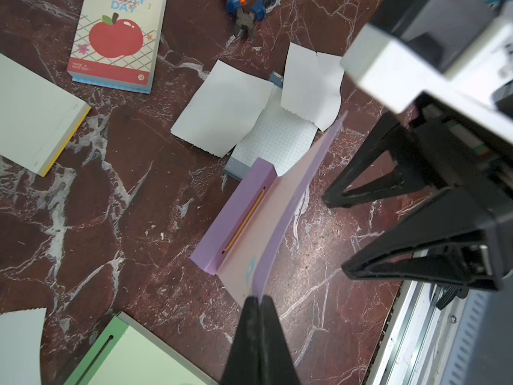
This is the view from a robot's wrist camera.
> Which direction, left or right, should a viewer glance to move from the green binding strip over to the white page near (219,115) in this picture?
Right
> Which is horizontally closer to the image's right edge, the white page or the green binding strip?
The white page
